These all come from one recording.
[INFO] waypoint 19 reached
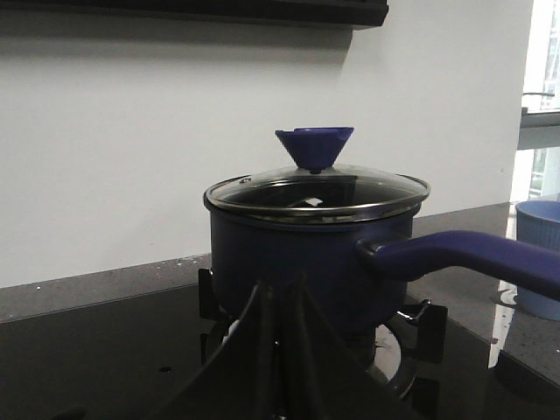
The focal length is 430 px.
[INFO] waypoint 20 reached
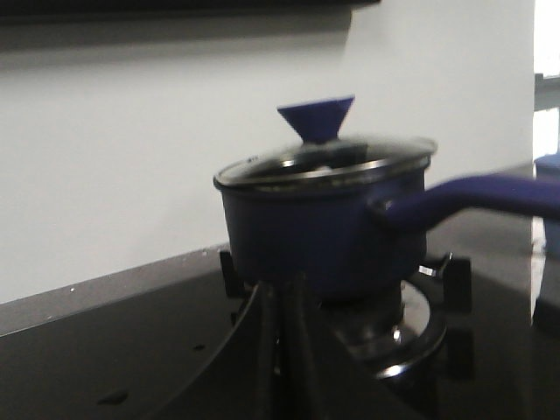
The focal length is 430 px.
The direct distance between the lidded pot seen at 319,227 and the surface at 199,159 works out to 32.6 cm.
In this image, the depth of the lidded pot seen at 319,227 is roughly 27.2 cm.
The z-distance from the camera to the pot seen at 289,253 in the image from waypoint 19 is 27.0 cm.
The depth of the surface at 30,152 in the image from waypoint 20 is 48.4 cm.
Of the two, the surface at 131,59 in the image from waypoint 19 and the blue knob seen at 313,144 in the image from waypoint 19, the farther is the surface at 131,59 in the image from waypoint 19.
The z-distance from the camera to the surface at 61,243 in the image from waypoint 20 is 51.1 cm.
